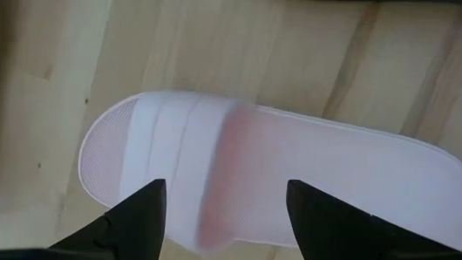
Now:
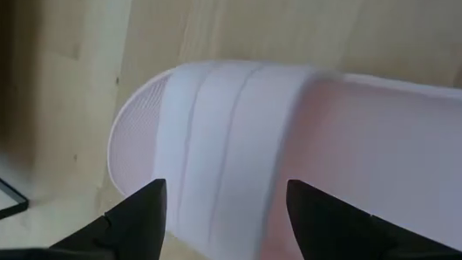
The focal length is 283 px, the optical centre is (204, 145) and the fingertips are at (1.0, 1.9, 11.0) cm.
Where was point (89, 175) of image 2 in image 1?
[51, 183]
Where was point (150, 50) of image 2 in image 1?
[117, 77]
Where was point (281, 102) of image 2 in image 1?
[216, 120]
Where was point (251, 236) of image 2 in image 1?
[196, 214]
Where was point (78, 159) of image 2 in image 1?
[41, 167]
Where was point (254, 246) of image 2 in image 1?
[198, 221]
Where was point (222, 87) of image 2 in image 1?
[176, 111]
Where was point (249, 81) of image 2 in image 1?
[196, 108]
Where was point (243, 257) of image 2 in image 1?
[188, 228]
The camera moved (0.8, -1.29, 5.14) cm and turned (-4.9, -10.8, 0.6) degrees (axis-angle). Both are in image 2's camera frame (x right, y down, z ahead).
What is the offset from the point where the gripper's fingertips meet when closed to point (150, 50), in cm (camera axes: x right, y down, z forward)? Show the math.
Match in image 1: (117, 77)
Lens distortion: small
With the camera's turn undone = (117, 77) rotated by (4.9, 10.8, -0.6) degrees = (171, 55)
Disparity in x = 171 - 150 = 21 px
Pixels from centre = 171 - 204 = -33 px
Depth = (focal length * move right - pixels from centre * move ahead) / disparity = (283 * 0.8 - (-33) * 5.14) / 21 = (226.4 - (-169.62)) / 21 = 396.02 / 21 = 18.9 cm
Right of the camera = (x - centre x) * depth / focal length = (150 - 204) * 18.9 / 283 = -3.6 cm
Down from the camera = (y - centre y) * depth / focal length = (50 - 145) * 18.9 / 283 = -6.3 cm
From the fingertips = (right, down, depth) - fingertips = (-3.6, -6.3, 18.9) - (1.0, 1.9, 11.0) = (-4.6, -8.2, 7.9) cm
Is that point where the fingertips would close? no
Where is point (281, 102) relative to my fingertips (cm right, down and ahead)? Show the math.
Match in image 1: (216, 120)
Lens distortion: small, but the parallax is too slight for a reliable depth
Depth ~ 10.6 cm
Right of the camera = (x - centre x) * depth / focal length = (281 - 204) * 10.6 / 283 = 2.9 cm
Down from the camera = (y - centre y) * depth / focal length = (102 - 145) * 10.6 / 283 = -1.6 cm
From the fingertips = (right, down, depth) - fingertips = (2.9, -1.6, 10.6) - (1.0, 1.9, 11.0) = (1.9, -3.5, -0.4) cm
Is that point where the fingertips would close? no
